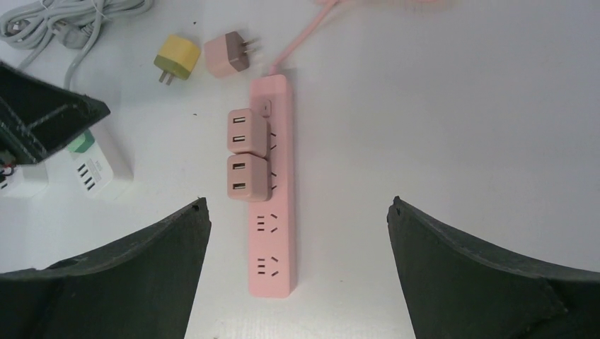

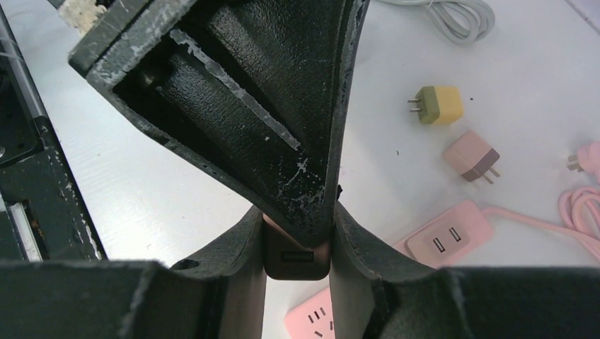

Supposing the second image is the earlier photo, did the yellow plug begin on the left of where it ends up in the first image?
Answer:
no
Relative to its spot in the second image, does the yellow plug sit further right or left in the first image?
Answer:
left
